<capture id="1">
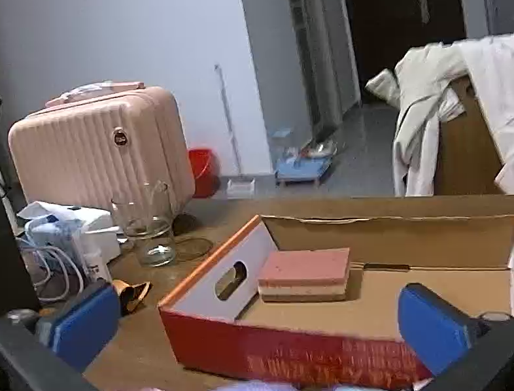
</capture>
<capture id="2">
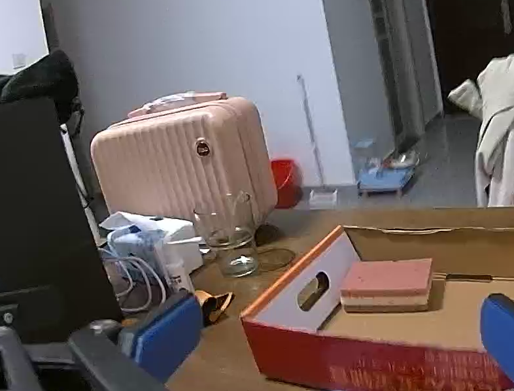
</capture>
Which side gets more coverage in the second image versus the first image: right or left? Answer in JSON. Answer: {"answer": "left"}
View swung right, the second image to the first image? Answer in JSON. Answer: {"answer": "yes"}
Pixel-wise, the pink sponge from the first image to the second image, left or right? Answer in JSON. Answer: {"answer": "right"}
